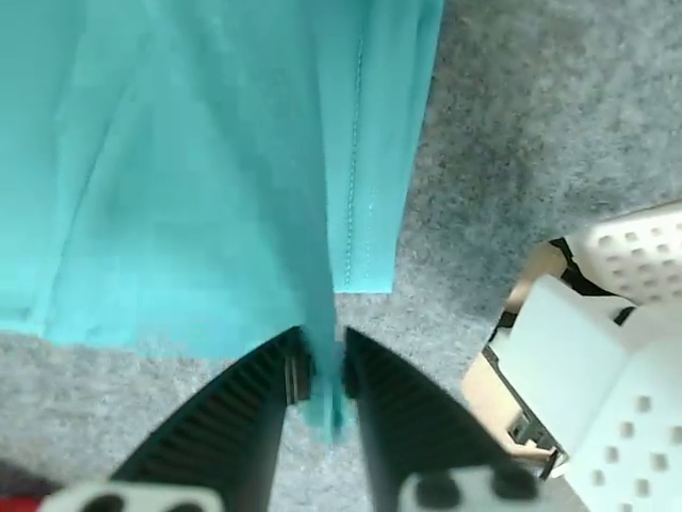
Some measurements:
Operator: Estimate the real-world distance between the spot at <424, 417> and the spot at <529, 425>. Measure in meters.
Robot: 0.168 m
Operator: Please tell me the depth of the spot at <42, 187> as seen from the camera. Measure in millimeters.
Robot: 148 mm
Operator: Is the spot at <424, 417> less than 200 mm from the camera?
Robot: yes
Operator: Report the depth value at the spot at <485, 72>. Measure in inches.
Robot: 6.3 in
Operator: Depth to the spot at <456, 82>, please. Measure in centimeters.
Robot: 16.0 cm
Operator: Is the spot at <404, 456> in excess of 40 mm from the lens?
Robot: yes
